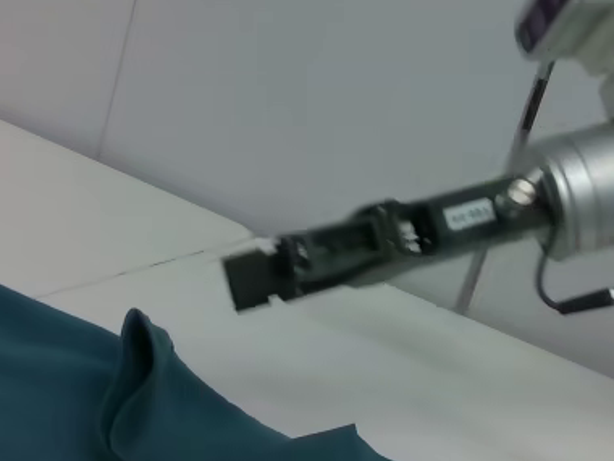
<question>which one closer to camera, the spot at pixel 307,306 or the light wall at 275,10?</question>
<answer>spot at pixel 307,306</answer>
<question>depth of the spot at pixel 252,68
(Unit: centimetres) A rough figure will do. Digits only.</question>
<answer>86</answer>
<question>How much distance separates the camera from the spot at pixel 249,379 (centimetres)? A rough figure will do. Digits only.</question>
<answer>57</answer>
<question>Guess how far the spot at pixel 419,398 is from the lens. (Unit: centimetres) A rough figure will do. Digits only.</question>
<answer>62</answer>
<question>Using depth, how far is the light wall at 275,10 from the spot at pixel 590,393 (centimetres)? A rough figure will do. Digits only.</question>
<answer>41</answer>
<question>Find the real distance, not the image one, between the spot at pixel 252,68 and the spot at pixel 395,62. (Unit: centimetres) A rough figure will do. Digits only.</question>
<answer>13</answer>
